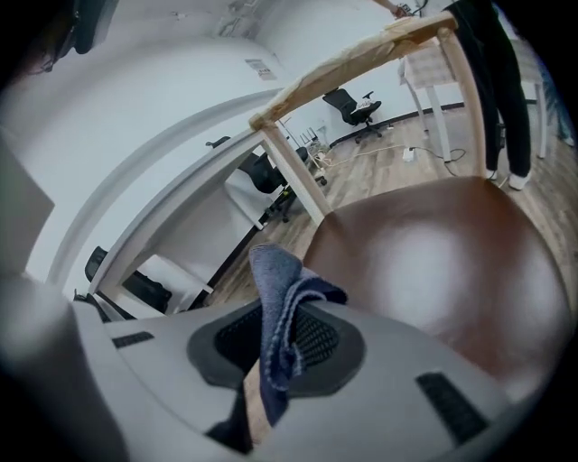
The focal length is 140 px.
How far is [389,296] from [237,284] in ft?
3.84

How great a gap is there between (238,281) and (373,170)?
1.56m

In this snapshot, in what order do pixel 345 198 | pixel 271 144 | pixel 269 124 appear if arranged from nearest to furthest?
pixel 269 124 → pixel 271 144 → pixel 345 198

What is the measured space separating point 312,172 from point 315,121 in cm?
159.0

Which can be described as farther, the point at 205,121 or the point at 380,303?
the point at 205,121

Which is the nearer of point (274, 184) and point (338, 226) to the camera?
point (338, 226)

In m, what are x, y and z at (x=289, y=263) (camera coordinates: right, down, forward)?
(0.005, 0.023, 0.097)

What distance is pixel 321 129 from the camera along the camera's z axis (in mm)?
2292

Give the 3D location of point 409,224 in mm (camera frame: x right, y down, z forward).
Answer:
(193, -10, 162)

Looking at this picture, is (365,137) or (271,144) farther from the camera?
(365,137)

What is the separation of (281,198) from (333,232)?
1.61m

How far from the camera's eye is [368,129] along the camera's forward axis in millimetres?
1790

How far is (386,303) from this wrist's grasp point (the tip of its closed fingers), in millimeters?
132

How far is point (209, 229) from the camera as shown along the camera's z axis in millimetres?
1325

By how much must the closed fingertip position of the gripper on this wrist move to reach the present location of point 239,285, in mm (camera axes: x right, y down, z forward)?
(-351, 410, 982)

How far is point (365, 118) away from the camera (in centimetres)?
156.8

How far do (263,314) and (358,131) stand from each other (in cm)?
313.3

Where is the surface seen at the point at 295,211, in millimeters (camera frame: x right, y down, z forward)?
(142, -204, 1408)

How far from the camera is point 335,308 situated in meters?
0.08

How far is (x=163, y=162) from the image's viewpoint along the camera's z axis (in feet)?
3.23

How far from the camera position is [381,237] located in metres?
0.18

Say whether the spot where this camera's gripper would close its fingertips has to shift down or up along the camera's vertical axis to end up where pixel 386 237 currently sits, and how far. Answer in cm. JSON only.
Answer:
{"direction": "up", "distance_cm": 4.3}

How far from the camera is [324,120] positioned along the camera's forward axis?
2247mm

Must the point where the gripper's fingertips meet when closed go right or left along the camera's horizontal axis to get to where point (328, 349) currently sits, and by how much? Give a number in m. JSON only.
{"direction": "right", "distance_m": 0.033}

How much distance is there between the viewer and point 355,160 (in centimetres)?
142.1

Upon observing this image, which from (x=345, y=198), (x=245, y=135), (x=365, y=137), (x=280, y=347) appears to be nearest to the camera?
(x=280, y=347)

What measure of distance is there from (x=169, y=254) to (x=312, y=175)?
1807mm
